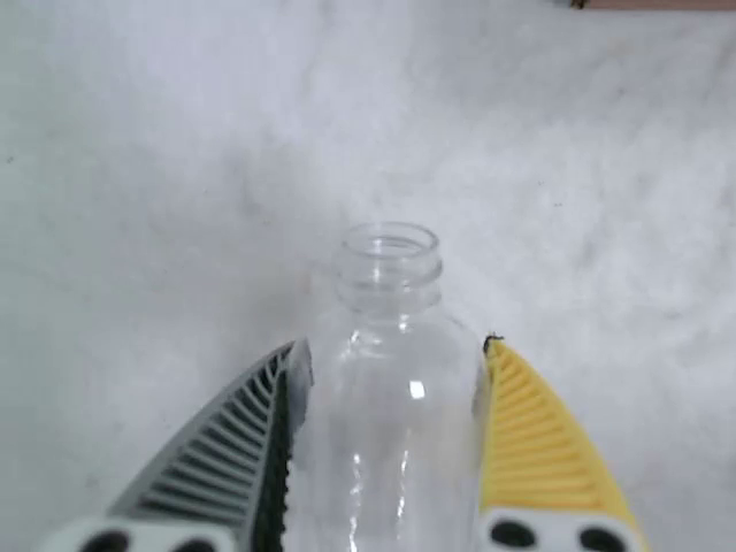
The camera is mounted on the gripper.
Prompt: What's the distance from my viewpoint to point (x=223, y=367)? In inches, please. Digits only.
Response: 6.2

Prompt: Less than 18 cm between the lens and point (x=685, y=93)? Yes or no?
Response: yes

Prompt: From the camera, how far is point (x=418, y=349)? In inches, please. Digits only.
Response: 5.6

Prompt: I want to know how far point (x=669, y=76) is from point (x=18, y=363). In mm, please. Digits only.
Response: 205

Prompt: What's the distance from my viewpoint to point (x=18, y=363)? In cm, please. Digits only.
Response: 16.4

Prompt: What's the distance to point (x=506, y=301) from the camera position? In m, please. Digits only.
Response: 0.146

